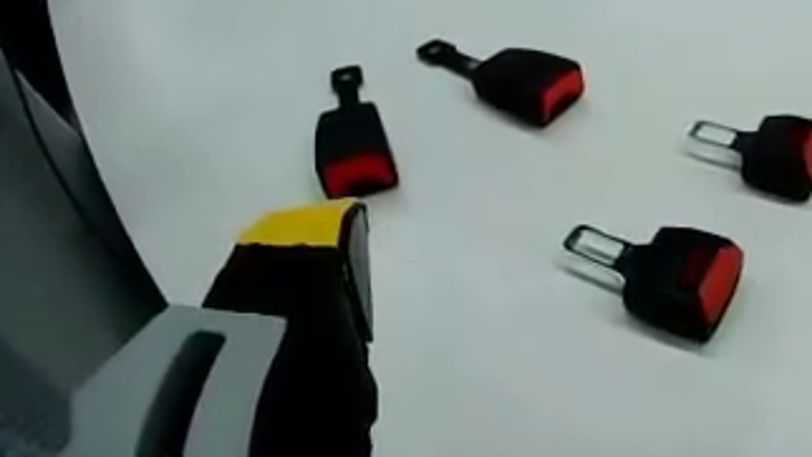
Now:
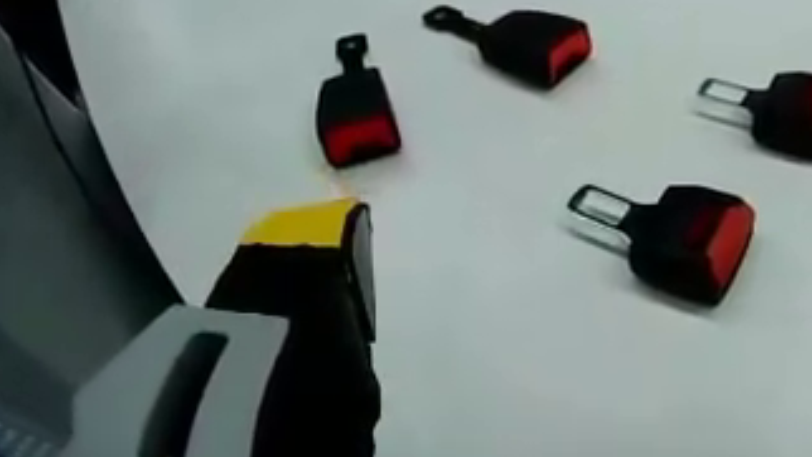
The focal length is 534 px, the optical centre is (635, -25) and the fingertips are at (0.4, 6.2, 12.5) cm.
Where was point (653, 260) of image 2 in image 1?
[647, 299]
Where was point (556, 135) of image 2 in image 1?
[550, 174]
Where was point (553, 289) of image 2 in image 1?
[548, 323]
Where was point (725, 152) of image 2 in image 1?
[715, 193]
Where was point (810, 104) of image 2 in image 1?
[798, 147]
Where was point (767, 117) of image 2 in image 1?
[756, 159]
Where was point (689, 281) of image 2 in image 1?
[681, 318]
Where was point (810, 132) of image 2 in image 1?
[798, 174]
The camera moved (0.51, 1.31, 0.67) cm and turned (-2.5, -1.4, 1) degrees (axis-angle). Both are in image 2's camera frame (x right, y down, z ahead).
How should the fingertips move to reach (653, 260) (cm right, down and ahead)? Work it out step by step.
In image 1: (647, 299)
Lens distortion: too large to triangulate
Depth by eye ≈ 20.9 cm
Right of the camera ≈ 0.8 cm
Down from the camera ≈ 12.4 cm
From the fingertips = (right, down, depth) - fingertips = (0.8, 12.4, 20.9) - (0.4, 6.2, 12.5) = (0.4, 6.2, 8.4) cm
Would the fingertips close on that exact spot? no
